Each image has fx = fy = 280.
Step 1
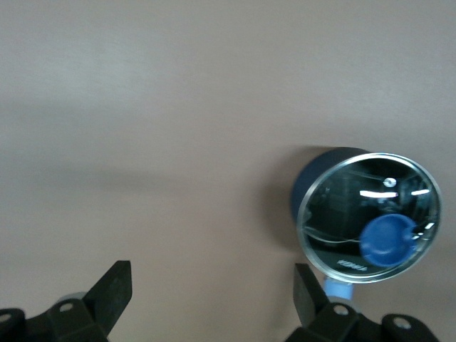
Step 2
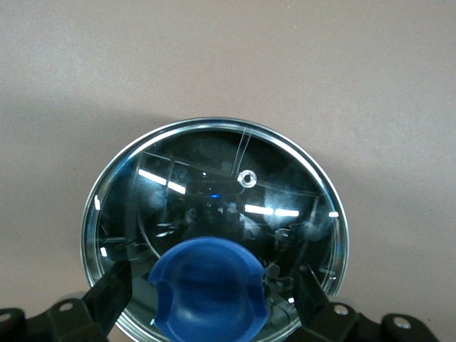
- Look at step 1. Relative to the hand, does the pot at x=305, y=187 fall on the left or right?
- right
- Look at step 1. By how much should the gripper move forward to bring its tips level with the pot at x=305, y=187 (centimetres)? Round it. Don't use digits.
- eighteen centimetres
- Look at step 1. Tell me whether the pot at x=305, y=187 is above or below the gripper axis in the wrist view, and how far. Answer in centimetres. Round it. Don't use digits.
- up by three centimetres
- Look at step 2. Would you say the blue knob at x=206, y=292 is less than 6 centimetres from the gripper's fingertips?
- yes
